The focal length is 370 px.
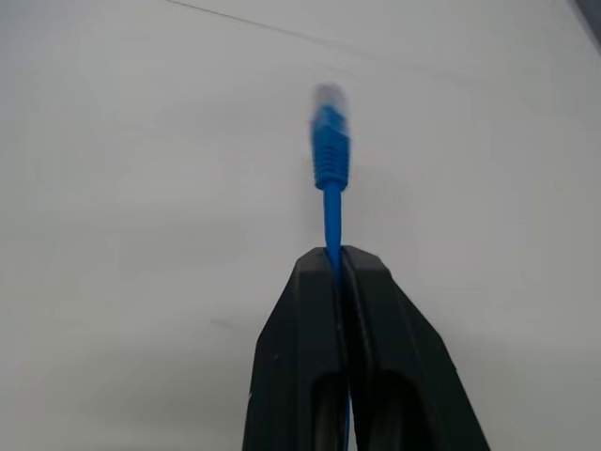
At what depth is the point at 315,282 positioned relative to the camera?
72 millimetres

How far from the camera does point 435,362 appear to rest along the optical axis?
6.2cm

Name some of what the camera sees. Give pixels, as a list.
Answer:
- blue cable [333,211]

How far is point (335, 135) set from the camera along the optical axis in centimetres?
11.1

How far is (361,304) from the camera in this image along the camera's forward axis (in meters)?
0.07

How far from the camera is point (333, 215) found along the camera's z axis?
9.6cm

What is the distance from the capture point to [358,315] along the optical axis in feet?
0.22

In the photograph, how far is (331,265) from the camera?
0.270ft
